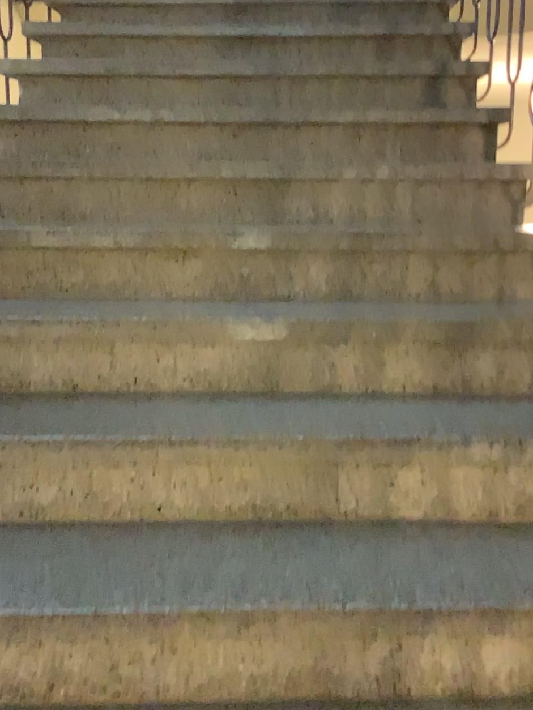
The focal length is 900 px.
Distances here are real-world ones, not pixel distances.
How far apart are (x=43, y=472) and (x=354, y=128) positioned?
1.43 metres

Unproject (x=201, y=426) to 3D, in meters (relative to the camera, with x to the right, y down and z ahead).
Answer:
(-0.12, 0.14, 1.73)

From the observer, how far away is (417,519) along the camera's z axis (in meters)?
1.66

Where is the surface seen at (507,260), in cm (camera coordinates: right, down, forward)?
(58, -23, 217)

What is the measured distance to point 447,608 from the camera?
139cm

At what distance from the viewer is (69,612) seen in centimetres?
136

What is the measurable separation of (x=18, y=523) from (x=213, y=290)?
2.41 ft

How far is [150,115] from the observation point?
8.79ft

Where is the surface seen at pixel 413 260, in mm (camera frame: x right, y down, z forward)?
(355, -229, 2164)

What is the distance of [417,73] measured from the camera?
9.64 feet

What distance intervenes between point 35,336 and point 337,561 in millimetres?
802

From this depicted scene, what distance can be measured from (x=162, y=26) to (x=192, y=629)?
2538mm

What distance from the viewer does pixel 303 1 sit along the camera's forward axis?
3497mm

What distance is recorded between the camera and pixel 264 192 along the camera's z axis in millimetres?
2396

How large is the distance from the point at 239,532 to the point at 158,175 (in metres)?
1.17

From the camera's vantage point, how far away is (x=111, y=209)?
2332mm

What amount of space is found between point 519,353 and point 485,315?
112 mm

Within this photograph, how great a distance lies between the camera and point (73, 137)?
2.50 meters

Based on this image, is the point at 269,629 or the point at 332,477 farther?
the point at 332,477
